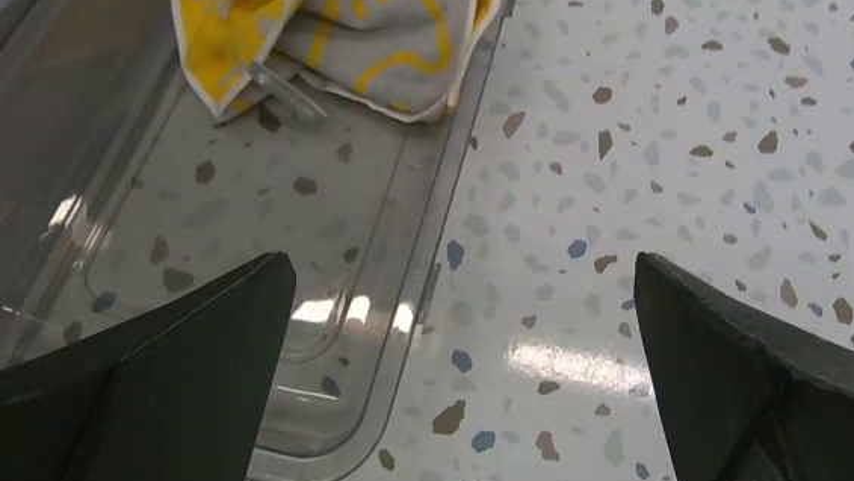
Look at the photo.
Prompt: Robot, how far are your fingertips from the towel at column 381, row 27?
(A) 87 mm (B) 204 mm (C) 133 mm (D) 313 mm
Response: D

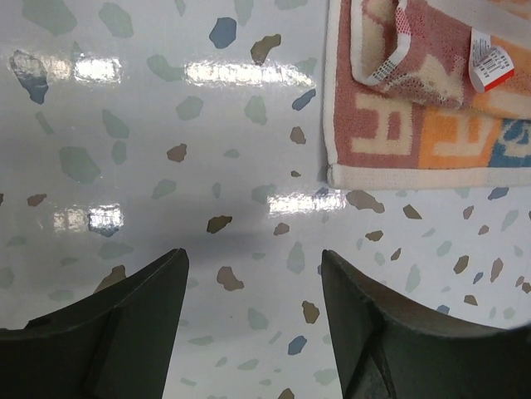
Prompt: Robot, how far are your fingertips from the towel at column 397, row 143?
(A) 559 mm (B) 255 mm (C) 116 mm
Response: C

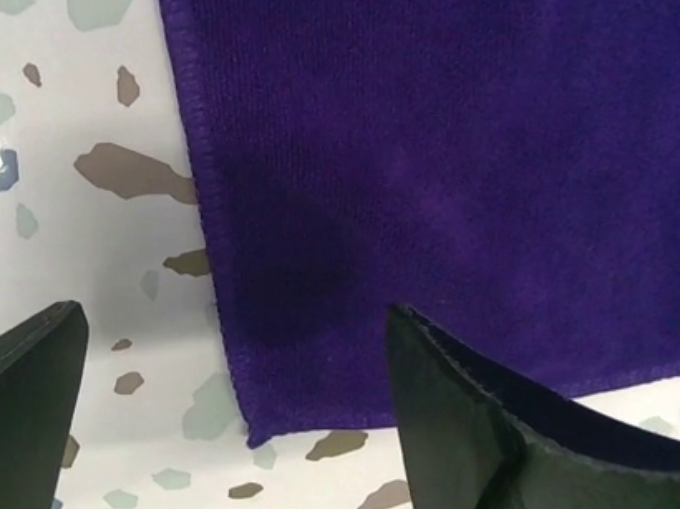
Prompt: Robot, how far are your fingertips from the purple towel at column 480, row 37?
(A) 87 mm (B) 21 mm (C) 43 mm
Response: A

